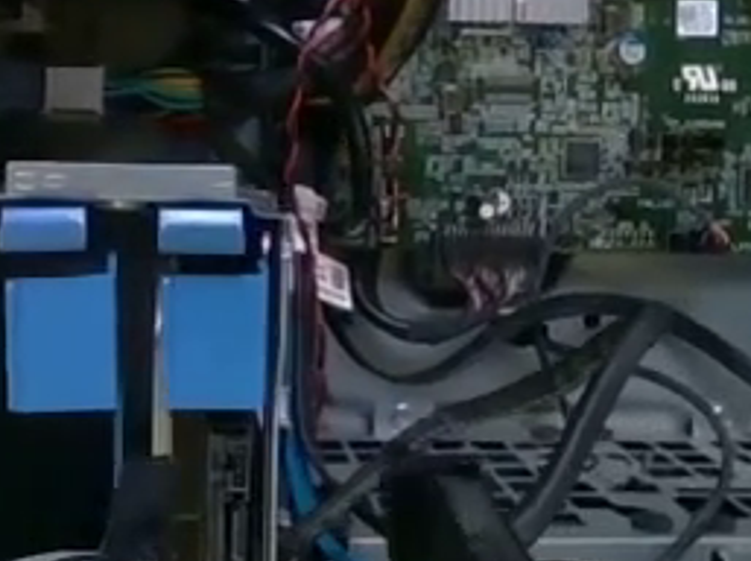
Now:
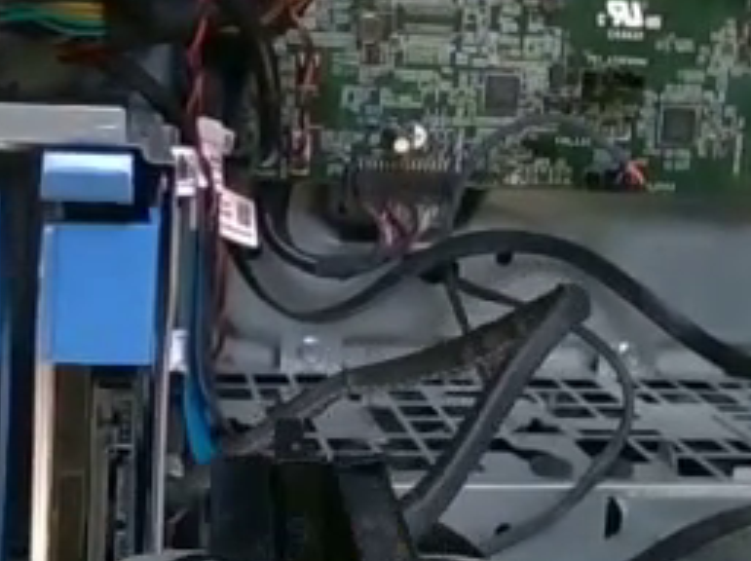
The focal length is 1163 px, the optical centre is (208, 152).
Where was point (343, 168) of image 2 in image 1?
[430, 235]
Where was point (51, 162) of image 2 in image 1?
[167, 218]
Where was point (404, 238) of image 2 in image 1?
[493, 302]
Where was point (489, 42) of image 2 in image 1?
[568, 109]
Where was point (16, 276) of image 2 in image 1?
[133, 327]
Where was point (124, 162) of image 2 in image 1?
[234, 216]
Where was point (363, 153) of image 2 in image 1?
[449, 220]
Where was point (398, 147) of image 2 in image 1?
[483, 213]
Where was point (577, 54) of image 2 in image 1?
[655, 118]
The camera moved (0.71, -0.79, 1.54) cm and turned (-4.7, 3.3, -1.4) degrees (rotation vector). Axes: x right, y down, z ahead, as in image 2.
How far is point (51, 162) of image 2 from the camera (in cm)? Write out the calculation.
In image 1: (167, 218)
Lens distortion: small
Without the rotation = (167, 218) rotated by (4.7, -3.3, 1.4) degrees = (99, 121)
Shift in x = 99 - 51 = 48 px
Pixels from centre = 99 - 208 = -109 px
Depth = (focal length × move right - pixels from centre × move ahead) / shift = (1163 × 0.71 - (-109) × 1.54) / 48 = (825.73 - (-167.86)) / 48 = 993.59 / 48 = 20.7 cm
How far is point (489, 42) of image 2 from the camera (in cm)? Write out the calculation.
In image 1: (568, 109)
Lens distortion: small
Without the rotation = (568, 109) rotated by (4.7, -3.3, 1.4) degrees = (500, 22)
Shift in y = 22 - 42 = -20 px
Pixels from centre = 22 - 152 = -130 px
Depth = (focal length × move down - pixels from centre × move ahead) / shift = (1163 × (-0.79) - (-130) × 1.54) / (-20) = (-918.77 - (-200.2)) / (-20) = -718.57 / (-20) = 35.9 cm
